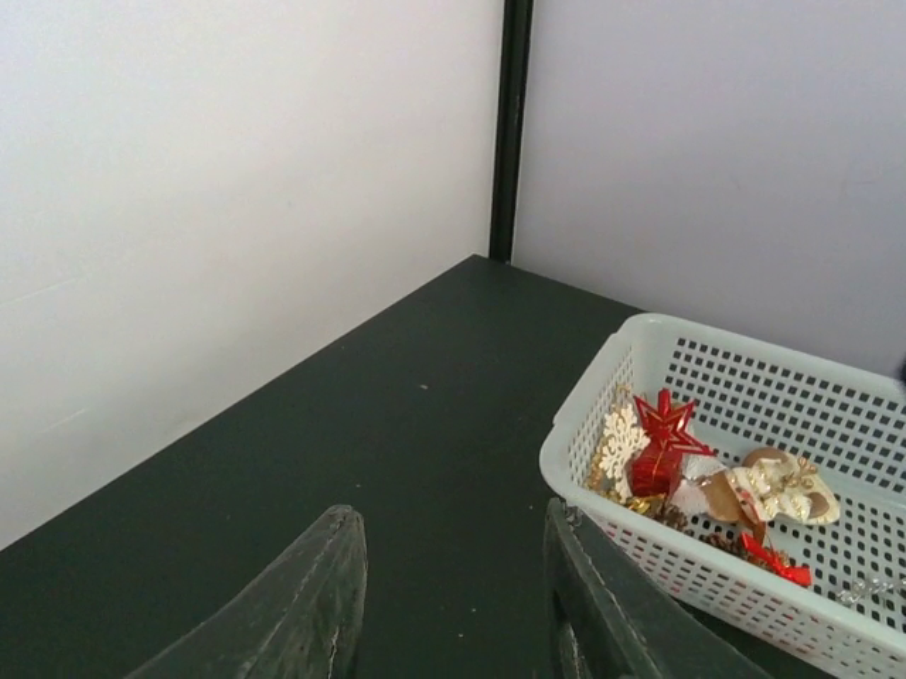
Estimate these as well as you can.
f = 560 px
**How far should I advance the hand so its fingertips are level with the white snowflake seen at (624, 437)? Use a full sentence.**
The forward distance from the fingertips along the approach axis to the white snowflake seen at (624, 437) is 33.5 centimetres.

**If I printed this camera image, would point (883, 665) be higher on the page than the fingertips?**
No.

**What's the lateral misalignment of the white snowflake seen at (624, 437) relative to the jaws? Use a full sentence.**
The arm's lateral step to align the jaws with the white snowflake seen at (624, 437) is 14.5 centimetres right.

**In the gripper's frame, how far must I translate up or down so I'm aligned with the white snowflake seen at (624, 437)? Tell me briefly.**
Go 21.6 centimetres down.

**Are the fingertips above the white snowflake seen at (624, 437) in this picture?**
No.

